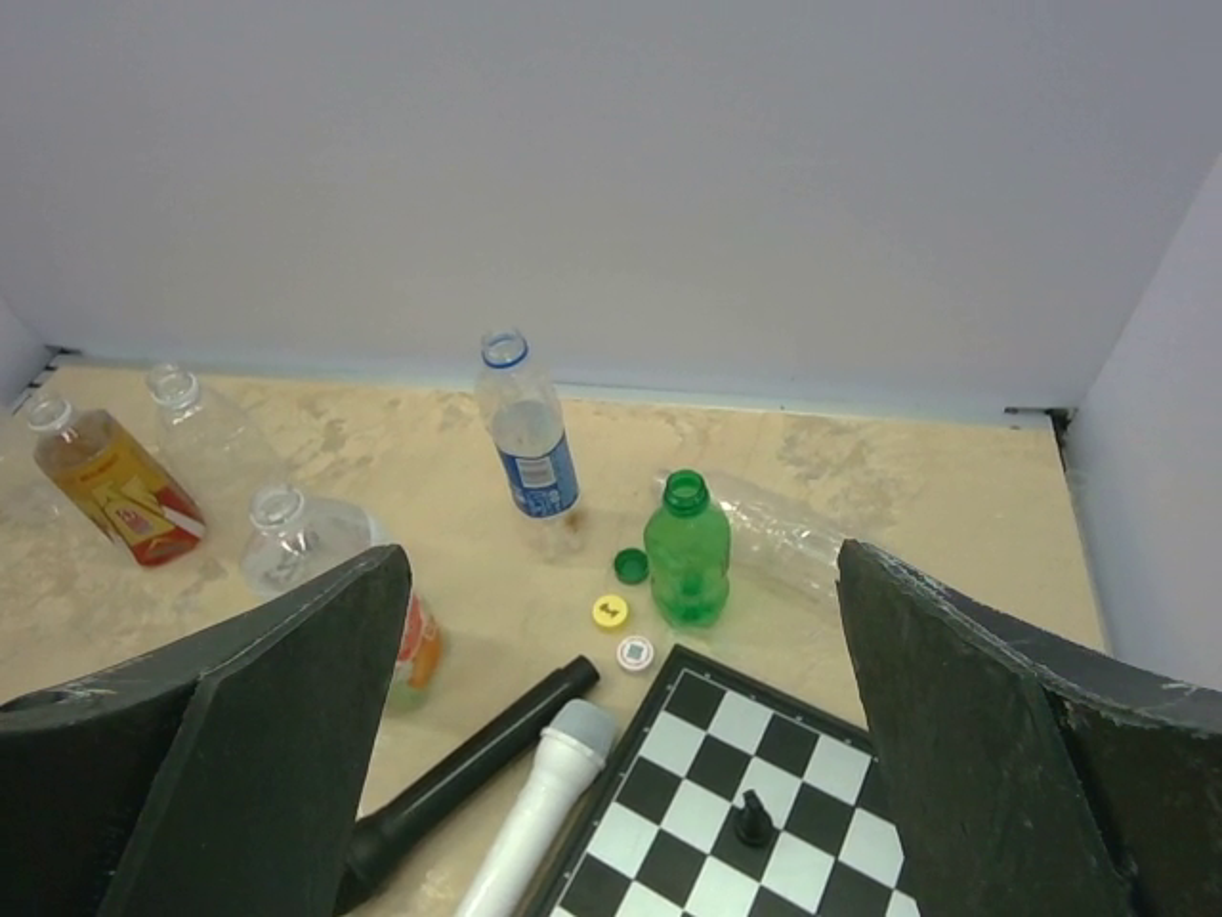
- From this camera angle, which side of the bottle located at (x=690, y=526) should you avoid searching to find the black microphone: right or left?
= right
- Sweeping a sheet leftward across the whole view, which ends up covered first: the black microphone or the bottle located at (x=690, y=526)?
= the bottle
